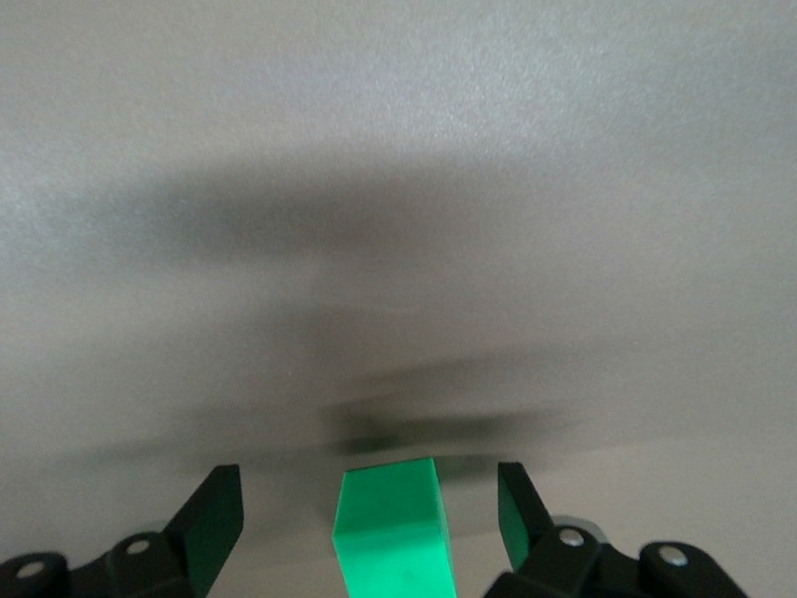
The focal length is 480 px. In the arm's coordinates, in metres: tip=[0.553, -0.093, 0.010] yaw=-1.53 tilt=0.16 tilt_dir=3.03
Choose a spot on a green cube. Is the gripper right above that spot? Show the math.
Green cube: at (390, 523)
Going straight down, the gripper lands at: (373, 444)
Gap right in the image ≈ 0.008 m
Gap up in the image ≈ -0.007 m
Image right, in the arm's axes = (cos(yaw), sin(yaw)) = (cos(-1.53), sin(-1.53)) = (0.041, -0.999)
Image up, in the arm's axes = (-sin(yaw), cos(yaw)) = (0.999, 0.041)
Move = gap right · image right + gap up · image up = 0.008 · (0.041, -0.999) + (-0.007) · (0.999, 0.041) = (-0.007, -0.008) m
New position = tip + move = (0.553, -0.093) + (-0.007, -0.008) = (0.546, -0.101) m
Length of the move = √((-0.007)² + (-0.008)²) = 0.011 m
Lined up (within 0.02 m)? 0.011 < 0.02, so yes
